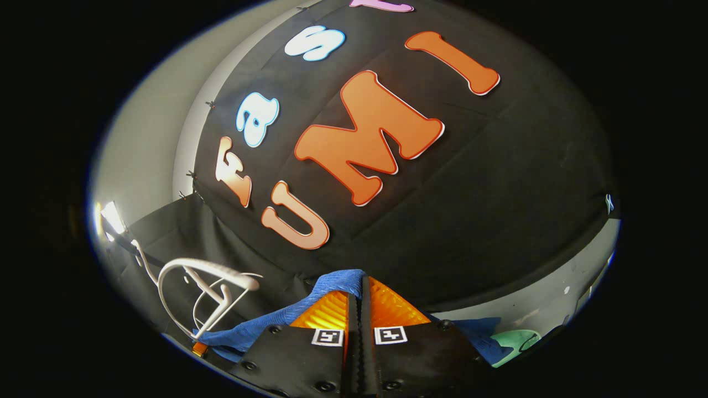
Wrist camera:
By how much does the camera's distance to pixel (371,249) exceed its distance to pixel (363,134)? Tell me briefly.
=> 20.7 cm.
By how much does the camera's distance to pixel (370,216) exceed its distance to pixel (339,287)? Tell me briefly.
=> 48.8 cm.
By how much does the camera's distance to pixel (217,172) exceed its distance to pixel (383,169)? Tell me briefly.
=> 21.9 cm.
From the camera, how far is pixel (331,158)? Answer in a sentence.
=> I'd say 53.6 cm.
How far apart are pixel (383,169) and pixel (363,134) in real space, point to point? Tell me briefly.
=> Somewhere around 13.2 cm.
